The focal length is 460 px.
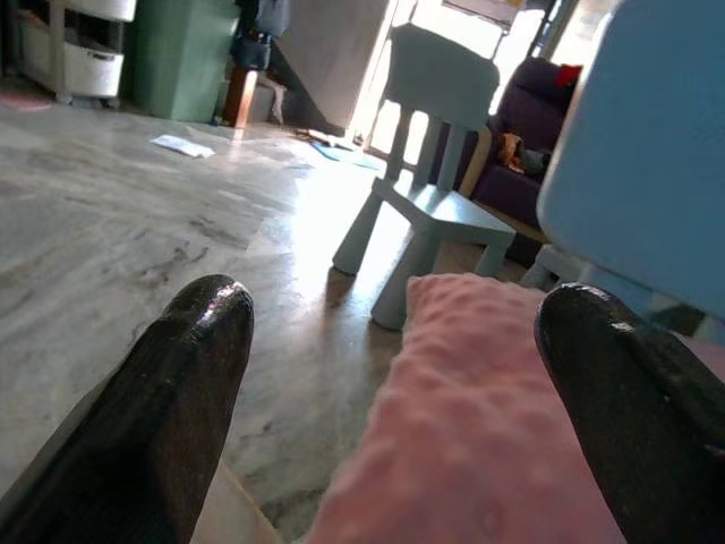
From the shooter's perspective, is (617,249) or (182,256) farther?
(182,256)

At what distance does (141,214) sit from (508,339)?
3.878 feet

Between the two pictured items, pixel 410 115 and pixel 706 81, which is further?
pixel 410 115

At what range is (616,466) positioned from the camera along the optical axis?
7.6 centimetres

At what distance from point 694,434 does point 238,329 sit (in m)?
0.079

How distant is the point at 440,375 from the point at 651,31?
27.1 centimetres

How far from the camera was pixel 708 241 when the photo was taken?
311 mm

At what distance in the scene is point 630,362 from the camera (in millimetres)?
72

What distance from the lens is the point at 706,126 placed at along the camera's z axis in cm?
29.6

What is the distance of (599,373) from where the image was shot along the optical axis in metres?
0.080

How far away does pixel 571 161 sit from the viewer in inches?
12.74

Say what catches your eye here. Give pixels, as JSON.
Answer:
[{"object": "dark purple sofa", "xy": [530, 111]}, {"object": "green bin", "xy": [181, 57]}]

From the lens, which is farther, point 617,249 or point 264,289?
point 264,289

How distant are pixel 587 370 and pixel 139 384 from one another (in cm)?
7.5

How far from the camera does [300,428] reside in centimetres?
74.5

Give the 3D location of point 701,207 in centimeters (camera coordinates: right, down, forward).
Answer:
(22.7, -4.3, 30.7)

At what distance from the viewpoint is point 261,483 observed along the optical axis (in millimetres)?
633

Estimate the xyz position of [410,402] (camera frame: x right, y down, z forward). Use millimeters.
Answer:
(18, 51, 179)
